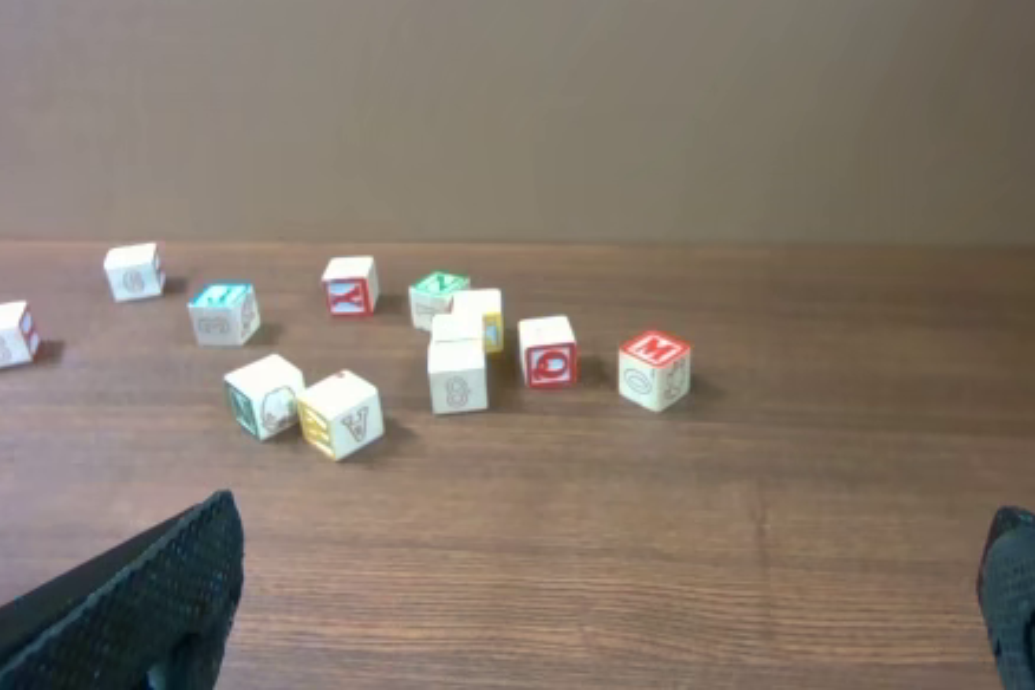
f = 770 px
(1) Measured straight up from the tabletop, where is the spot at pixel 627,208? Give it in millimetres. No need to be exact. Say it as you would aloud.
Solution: Twenty-nine millimetres
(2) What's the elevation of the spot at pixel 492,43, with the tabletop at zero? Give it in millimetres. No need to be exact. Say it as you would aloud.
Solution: One hundred sixty-one millimetres
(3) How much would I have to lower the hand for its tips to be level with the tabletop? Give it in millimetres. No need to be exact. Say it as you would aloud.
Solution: One hundred eighty-four millimetres
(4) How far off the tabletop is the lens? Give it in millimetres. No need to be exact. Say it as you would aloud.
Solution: Two hundred fifty-six millimetres
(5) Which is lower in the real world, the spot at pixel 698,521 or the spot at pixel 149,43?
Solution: The spot at pixel 698,521
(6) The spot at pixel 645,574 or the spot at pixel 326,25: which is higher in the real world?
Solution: The spot at pixel 326,25
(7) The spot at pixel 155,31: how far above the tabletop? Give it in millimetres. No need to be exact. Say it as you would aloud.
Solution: One hundred seventy-one millimetres
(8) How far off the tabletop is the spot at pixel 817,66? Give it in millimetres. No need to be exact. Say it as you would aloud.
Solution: One hundred forty-three millimetres
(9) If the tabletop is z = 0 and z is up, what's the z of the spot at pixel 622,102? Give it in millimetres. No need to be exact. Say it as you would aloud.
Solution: One hundred sixteen millimetres
